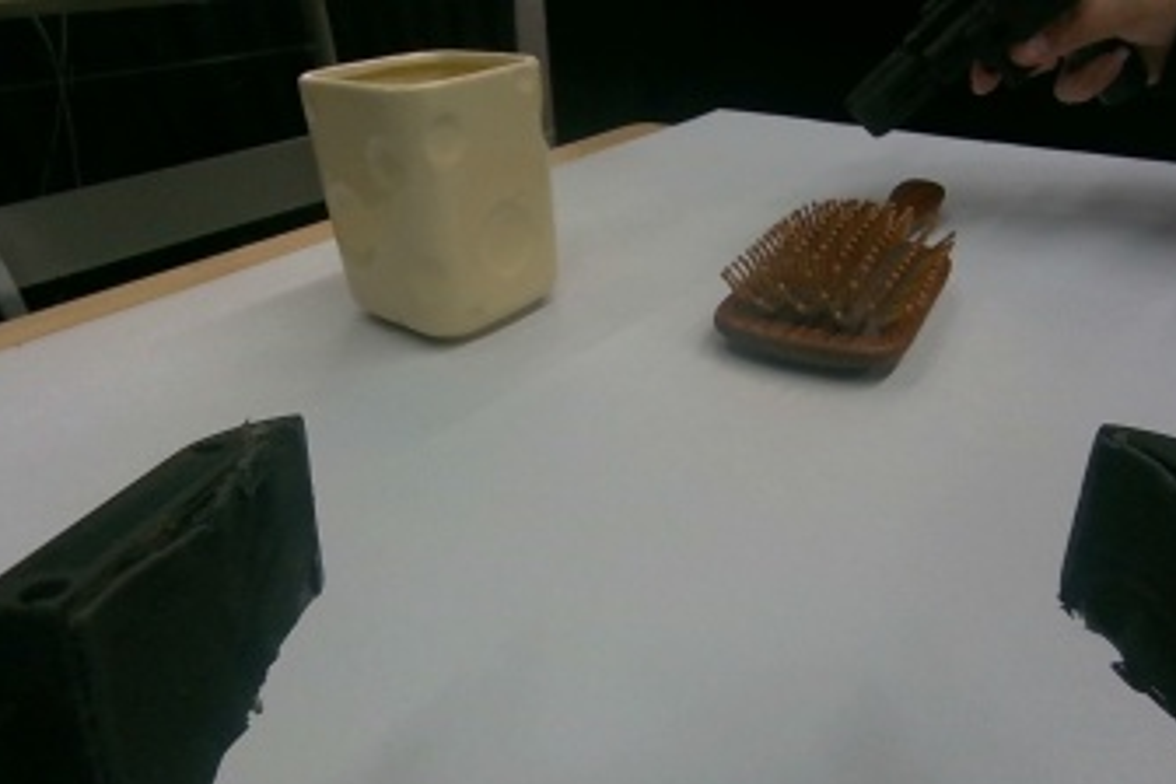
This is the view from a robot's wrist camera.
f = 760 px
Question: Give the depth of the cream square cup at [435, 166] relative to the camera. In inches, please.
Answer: About 11.7 inches

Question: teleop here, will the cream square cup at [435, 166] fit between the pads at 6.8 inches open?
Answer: Yes

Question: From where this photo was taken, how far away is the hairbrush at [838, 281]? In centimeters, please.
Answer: About 31.4 centimeters

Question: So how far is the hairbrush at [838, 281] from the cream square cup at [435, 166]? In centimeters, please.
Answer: About 16.9 centimeters

